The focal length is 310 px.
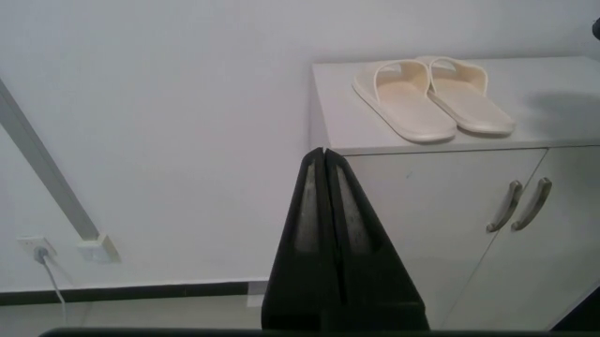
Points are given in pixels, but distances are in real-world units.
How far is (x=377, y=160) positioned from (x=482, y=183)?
122 millimetres

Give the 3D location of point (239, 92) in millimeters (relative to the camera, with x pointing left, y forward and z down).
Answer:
(90, 465, -121)

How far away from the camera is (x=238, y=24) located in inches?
16.21

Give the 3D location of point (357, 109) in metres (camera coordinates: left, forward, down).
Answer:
(-0.061, 0.315, -0.064)

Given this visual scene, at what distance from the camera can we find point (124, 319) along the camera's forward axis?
727 mm

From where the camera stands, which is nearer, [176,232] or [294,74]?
[294,74]

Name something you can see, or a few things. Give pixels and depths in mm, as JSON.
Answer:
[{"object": "door", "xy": [422, 224], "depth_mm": 331}, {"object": "handle", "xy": [504, 205], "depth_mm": 323}]

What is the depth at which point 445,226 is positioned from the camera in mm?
338

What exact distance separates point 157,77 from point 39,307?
2.335 ft

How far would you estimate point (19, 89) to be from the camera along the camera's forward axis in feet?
1.447

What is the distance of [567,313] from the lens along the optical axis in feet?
1.686

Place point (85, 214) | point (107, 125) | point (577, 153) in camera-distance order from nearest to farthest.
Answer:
point (577, 153) < point (107, 125) < point (85, 214)

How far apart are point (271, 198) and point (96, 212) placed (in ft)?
1.121

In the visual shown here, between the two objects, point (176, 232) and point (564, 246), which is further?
point (176, 232)

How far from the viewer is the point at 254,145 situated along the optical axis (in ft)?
1.708

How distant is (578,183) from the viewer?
316mm

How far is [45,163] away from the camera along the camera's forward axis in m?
0.507

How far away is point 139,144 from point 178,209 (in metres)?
0.151
